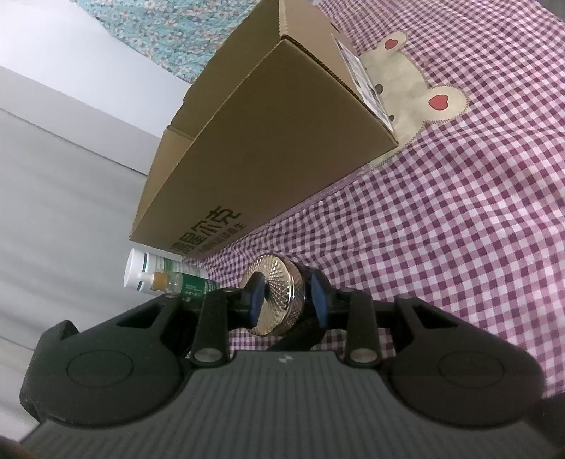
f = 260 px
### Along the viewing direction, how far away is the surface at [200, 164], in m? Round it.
0.20 metres

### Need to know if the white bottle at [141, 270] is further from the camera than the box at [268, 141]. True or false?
true

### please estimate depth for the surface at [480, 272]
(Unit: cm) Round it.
12 centimetres

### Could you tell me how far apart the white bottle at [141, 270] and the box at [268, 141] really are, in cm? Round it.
22 centimetres

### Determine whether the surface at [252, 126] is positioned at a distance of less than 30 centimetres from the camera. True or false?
true

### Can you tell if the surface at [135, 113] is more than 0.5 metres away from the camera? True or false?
true

